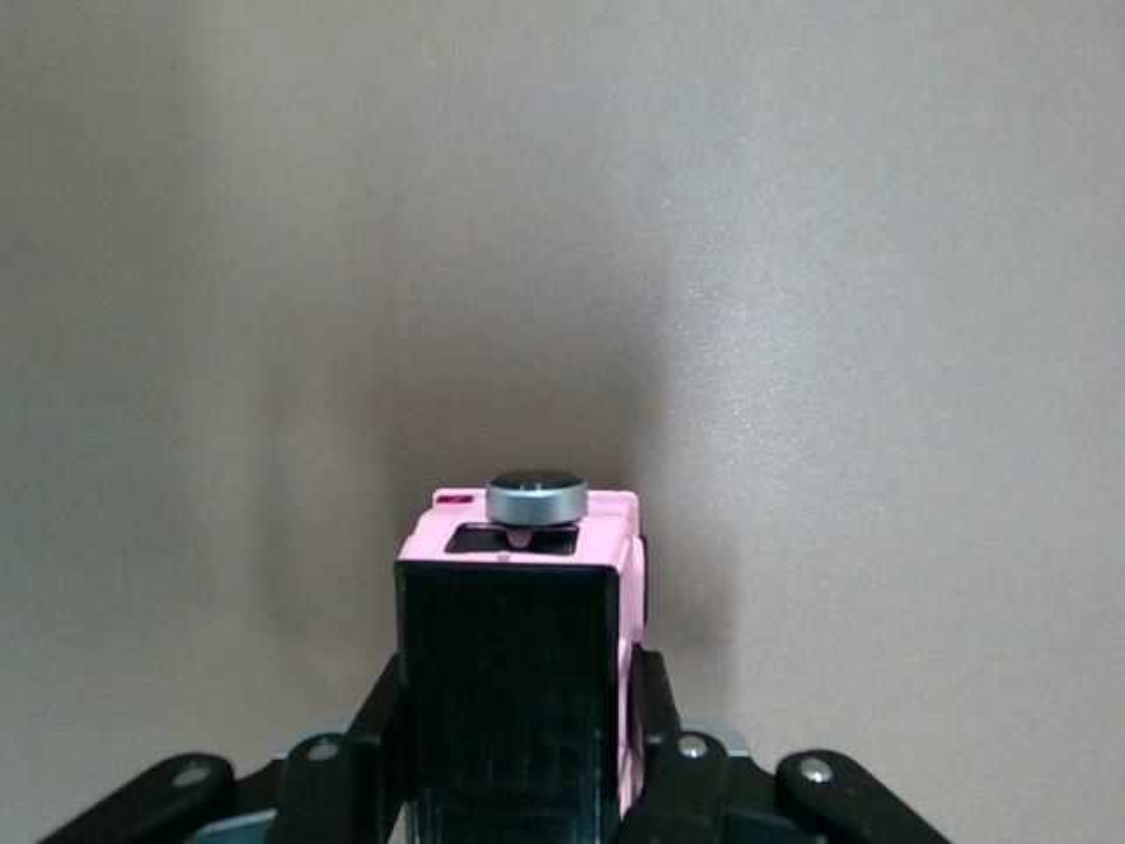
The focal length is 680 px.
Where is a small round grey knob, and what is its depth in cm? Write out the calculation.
Pixel: (537, 496)
Endpoints: (486, 499), (586, 499)
Span in pixels = 586 - 486 = 100 px
Real span: about 1.9 cm
Distance from the camera = focal length * real span / span in pixels = 680 * 1.9 / 100 = 12.9 cm
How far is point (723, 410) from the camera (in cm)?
16.1
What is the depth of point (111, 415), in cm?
17.1
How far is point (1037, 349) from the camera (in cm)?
15.5
